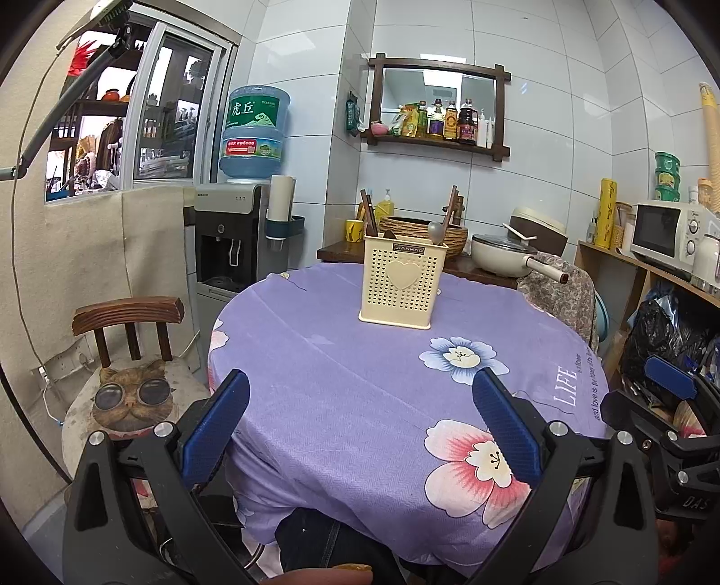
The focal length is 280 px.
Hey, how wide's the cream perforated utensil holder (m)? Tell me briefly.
roughly 0.131 meters
